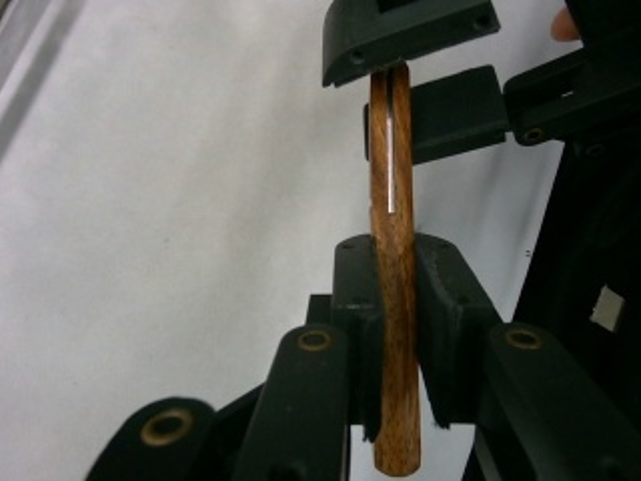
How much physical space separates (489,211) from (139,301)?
0.485 feet

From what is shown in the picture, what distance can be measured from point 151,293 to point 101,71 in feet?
0.313

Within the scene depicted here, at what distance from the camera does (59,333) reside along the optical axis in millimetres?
172

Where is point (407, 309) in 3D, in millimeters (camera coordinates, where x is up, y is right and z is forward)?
(-14, 18, 88)

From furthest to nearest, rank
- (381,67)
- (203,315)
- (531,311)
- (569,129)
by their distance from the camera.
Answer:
(531,311)
(203,315)
(569,129)
(381,67)

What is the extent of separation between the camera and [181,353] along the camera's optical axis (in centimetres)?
17.2

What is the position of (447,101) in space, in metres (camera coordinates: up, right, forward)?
(0.041, 0.037, 0.125)

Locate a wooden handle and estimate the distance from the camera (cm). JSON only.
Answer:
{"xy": [393, 249], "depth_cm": 8.8}

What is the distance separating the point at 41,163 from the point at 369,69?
155 millimetres

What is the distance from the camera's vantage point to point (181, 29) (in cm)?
19.2

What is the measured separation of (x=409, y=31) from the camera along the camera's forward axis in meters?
0.077

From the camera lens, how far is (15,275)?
0.175 meters

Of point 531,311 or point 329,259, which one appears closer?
point 329,259

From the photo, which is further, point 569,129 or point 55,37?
point 55,37

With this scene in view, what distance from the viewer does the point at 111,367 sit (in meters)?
0.170

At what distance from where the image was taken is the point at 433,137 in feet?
0.402

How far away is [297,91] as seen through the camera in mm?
189

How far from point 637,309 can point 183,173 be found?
9.88 inches
